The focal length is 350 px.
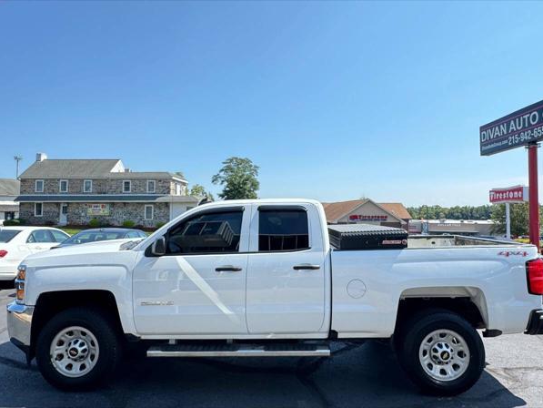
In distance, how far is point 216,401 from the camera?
3.52 metres

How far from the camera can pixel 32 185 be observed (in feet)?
127

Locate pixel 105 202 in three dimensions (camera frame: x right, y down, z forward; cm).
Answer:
(-1809, -13, 3775)

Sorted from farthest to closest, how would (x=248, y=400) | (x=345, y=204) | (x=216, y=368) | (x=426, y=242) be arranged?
(x=345, y=204)
(x=426, y=242)
(x=216, y=368)
(x=248, y=400)

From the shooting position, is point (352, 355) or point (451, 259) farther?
point (352, 355)

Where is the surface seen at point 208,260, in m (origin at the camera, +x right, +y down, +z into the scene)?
(-0.67, 0.60, 3.68)

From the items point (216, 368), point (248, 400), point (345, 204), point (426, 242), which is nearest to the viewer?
point (248, 400)

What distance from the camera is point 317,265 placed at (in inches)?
141

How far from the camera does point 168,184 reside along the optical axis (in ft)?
127

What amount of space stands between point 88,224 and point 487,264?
131 ft

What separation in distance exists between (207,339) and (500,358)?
3.98 m

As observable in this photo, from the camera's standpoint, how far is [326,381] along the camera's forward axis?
156 inches

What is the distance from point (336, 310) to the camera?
3572 mm

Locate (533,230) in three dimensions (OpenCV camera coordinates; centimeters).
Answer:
(983, 101, 1282)

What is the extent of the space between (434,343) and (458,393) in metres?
0.56

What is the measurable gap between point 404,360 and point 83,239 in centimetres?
855

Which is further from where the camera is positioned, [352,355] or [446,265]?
[352,355]

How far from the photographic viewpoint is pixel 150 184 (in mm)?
38762

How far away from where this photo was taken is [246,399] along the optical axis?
3.55 meters

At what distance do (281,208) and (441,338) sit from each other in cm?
222

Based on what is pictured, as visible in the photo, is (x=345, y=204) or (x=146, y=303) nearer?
(x=146, y=303)

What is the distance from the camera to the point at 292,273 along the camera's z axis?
3.58m

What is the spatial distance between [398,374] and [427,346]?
0.74m
